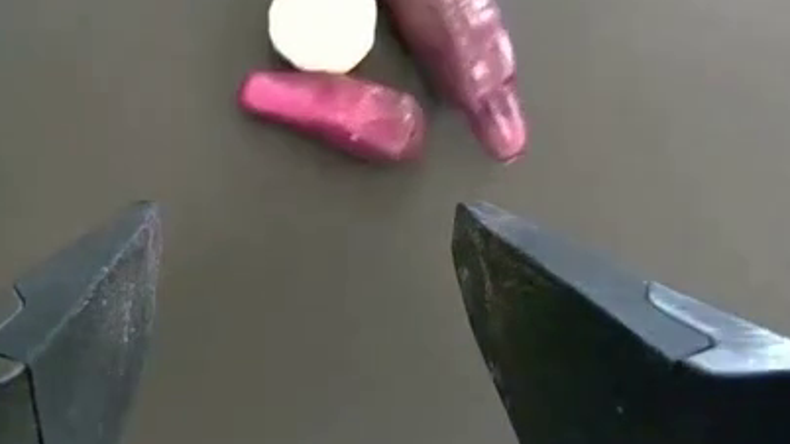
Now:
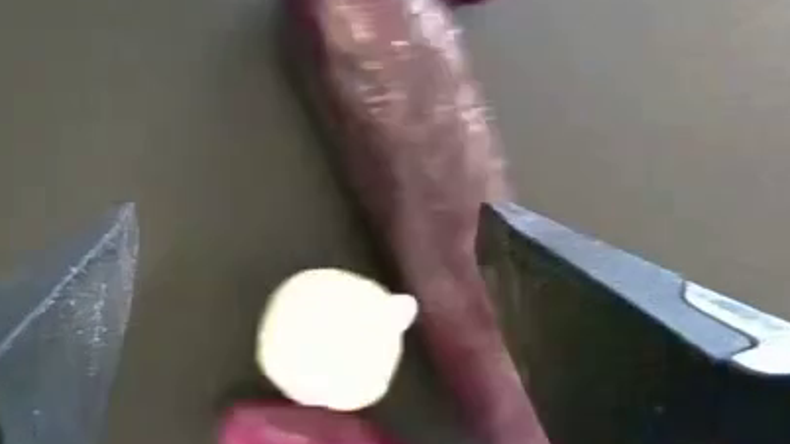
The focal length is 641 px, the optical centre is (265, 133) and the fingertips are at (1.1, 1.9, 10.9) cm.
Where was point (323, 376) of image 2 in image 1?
[319, 36]
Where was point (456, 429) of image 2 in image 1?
[432, 99]
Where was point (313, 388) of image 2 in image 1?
[312, 47]
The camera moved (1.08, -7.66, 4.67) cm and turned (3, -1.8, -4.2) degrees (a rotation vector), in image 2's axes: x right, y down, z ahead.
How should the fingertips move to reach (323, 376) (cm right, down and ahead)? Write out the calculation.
In image 1: (319, 36)
Lens distortion: small
Corrected for the turn = (319, 36) rotated by (-3, 1.8, 4.2) degrees = (345, 75)
Disparity in y = 75 − 376 = -301 px
Pixels from centre = 75 − 133 = -58 px
Depth = (focal length × move down − pixels from centre × move ahead) / disparity = (641 × (-7.66) − (-58) × 4.67) / (-301) = (-4910.06 − (-270.86)) / (-301) = -4639.2 / (-301) = 15.4 cm
Right of the camera = (x − centre x) × depth / focal length = (323 − 265) × 15.4 / 641 = 1.4 cm
Down from the camera = (y − centre y) × depth / focal length = (376 − 133) × 15.4 / 641 = 5.8 cm
From the fingertips = (right, down, depth) − fingertips = (1.4, 5.8, 15.4) − (1.1, 1.9, 10.9) = (0.3, 3.9, 4.5) cm
Between the fingers? no
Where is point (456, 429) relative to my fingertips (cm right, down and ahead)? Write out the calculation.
In image 1: (432, 99)
Lens distortion: small
Corrected for the turn = (432, 99) rotated by (-3, 1.8, 4.2) degrees = (454, 146)
Disparity in y = 146 − 429 = -283 px
Pixels from centre = 146 − 133 = 13 px
Depth = (focal length × move down − pixels from centre × move ahead) / disparity = (641 × (-7.66) − 13 × 4.67) / (-283) = (-4910.06 − 60.71) / (-283) = -4970.77 / (-283) = 17.6 cm
Right of the camera = (x − centre x) × depth / focal length = (456 − 265) × 17.6 / 641 = 5.2 cm
Down from the camera = (y − centre y) × depth / focal length = (429 − 133) × 17.6 / 641 = 8.1 cm
From the fingertips = (right, down, depth) − fingertips = (5.2, 8.1, 17.6) − (1.1, 1.9, 10.9) = (4.1, 6.2, 6.7) cm
Between the fingers? no
